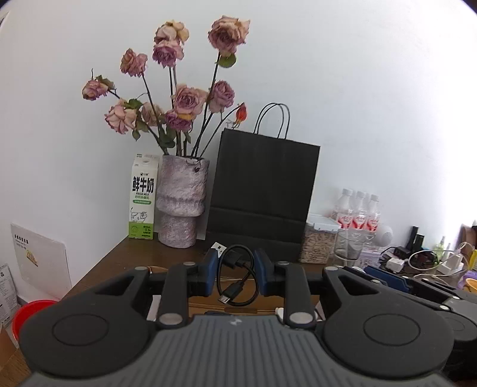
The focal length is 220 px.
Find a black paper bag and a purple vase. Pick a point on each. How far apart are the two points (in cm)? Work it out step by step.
Black paper bag: at (264, 180), depth ≈ 55.4 cm
Purple vase: at (181, 190), depth ≈ 53.3 cm
Offset in the image plane ≈ 20.5 cm
Depth offset = 55.4 − 53.3 = 2.1 cm
Distance = √(offset in the image plane² + depth offset²) = √(20.5² + 2.1²) = 20.6 cm
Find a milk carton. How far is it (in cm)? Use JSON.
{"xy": [141, 198], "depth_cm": 56.0}
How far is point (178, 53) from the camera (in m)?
0.360
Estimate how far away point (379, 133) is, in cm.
63.8
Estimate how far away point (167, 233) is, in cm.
57.3
